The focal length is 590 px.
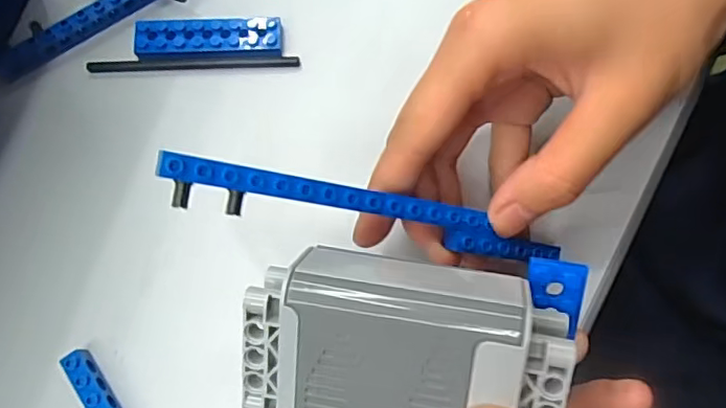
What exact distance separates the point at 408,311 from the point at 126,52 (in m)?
0.18

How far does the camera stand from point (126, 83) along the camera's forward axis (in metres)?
0.26

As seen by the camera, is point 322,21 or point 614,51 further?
point 322,21

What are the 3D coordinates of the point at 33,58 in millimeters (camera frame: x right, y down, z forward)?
(-145, -64, 260)

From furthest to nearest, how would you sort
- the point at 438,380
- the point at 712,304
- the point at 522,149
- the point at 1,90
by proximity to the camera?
1. the point at 712,304
2. the point at 1,90
3. the point at 522,149
4. the point at 438,380

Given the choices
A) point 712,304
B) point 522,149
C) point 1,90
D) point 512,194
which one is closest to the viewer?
point 512,194

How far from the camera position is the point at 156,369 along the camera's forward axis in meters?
0.23

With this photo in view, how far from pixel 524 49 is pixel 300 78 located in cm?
11.3

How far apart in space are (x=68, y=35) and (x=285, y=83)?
9.7cm

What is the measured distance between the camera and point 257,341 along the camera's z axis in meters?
0.17

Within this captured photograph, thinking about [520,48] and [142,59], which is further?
[142,59]

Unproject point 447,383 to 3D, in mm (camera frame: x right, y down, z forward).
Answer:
(22, 47, 153)

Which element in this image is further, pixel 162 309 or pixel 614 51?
pixel 162 309

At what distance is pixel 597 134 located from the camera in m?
0.19

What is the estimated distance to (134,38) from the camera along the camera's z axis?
0.26m

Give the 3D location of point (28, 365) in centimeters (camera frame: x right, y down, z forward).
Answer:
(-13.3, 6.4, 23.6)

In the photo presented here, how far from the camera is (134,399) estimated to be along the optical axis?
22.9 cm

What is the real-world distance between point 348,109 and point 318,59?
27 millimetres

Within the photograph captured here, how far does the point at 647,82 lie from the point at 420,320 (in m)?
0.10

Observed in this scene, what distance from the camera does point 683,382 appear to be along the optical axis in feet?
1.05

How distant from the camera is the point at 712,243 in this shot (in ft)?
0.95

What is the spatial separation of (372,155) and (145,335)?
119 mm

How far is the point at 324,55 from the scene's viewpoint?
0.27 m
